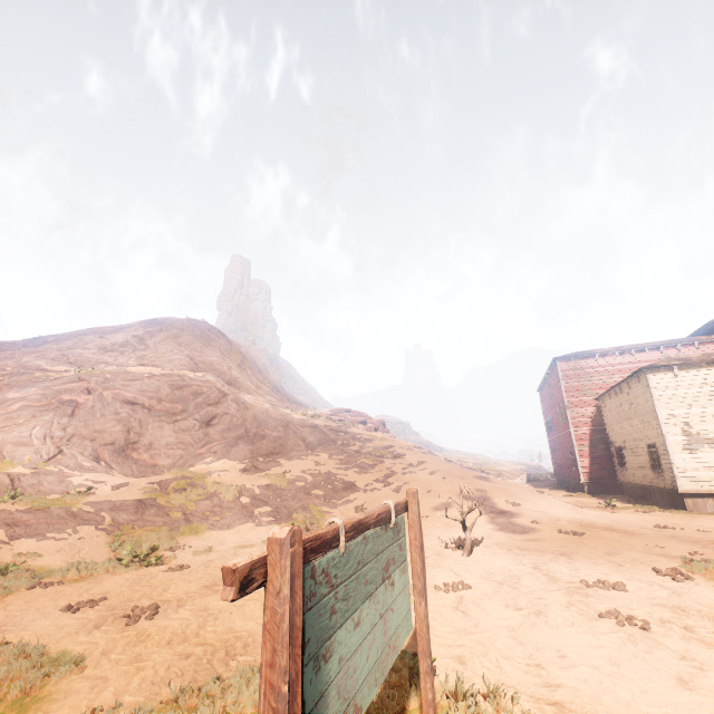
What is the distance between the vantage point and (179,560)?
1119 cm

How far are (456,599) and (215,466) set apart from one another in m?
17.0

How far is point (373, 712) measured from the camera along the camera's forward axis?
12.3 feet

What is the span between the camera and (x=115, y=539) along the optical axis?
1291 centimetres

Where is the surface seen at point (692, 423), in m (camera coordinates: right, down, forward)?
(16.65, 3.30, 17.73)

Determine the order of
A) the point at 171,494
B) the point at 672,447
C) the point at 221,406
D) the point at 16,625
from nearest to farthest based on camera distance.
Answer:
the point at 16,625, the point at 171,494, the point at 672,447, the point at 221,406

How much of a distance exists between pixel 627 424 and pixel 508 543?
1666 centimetres

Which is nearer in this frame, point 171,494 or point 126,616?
point 126,616

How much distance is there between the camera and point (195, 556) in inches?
458

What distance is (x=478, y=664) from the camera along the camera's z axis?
4781 mm

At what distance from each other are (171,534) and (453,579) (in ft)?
35.2

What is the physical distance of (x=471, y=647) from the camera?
527 centimetres

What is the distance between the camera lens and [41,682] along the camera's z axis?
475 cm

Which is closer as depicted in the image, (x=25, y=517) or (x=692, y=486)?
(x=25, y=517)

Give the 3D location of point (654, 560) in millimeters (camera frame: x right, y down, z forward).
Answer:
(7664, 5249, 9203)

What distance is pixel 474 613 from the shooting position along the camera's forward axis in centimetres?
644

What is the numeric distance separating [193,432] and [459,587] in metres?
21.1

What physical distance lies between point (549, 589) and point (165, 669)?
23.6 feet

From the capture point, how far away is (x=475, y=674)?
455 centimetres

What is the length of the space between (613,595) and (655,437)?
1610 centimetres

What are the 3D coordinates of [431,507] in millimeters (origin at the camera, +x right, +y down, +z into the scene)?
(3494, 7067, 16812)

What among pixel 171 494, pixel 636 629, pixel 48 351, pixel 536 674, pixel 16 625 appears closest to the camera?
pixel 536 674

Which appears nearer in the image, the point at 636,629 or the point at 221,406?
the point at 636,629
